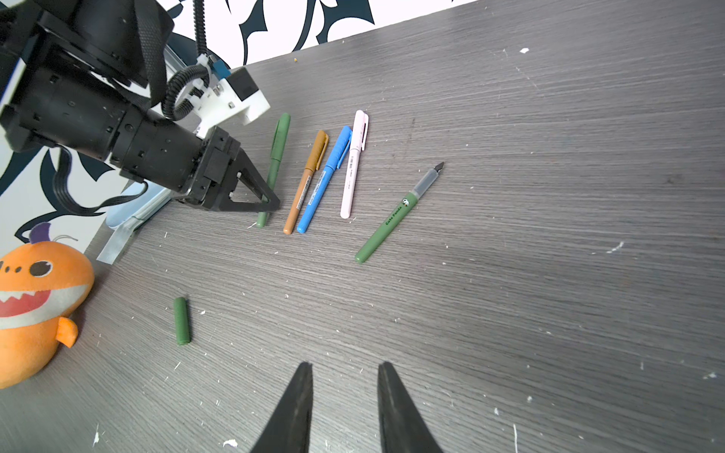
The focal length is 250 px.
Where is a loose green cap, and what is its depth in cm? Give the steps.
Location: (181, 321)
Endpoints: (179, 297), (183, 344)
Span in the image = sqrt((183 - 179)^2 + (344 - 297)^2) = 47 px
Physical span: about 5.8 cm
Depth = focal length * physical span / span in the image = 250 * 5.8 / 47 = 30.9 cm
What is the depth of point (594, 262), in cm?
17.4
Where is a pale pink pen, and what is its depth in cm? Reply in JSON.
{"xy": [353, 164], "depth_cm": 29.3}
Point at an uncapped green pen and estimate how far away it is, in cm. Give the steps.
Location: (386, 225)
Endpoints: (356, 261), (443, 162)
Span in the image = sqrt((443 - 356)^2 + (261 - 162)^2) = 132 px
Physical span: about 12.5 cm
Depth = focal length * physical span / span in the image = 250 * 12.5 / 132 = 23.7 cm
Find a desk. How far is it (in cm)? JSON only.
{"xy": [549, 275], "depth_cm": 18.1}
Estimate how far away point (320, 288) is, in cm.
25.6
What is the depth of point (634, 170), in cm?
18.6
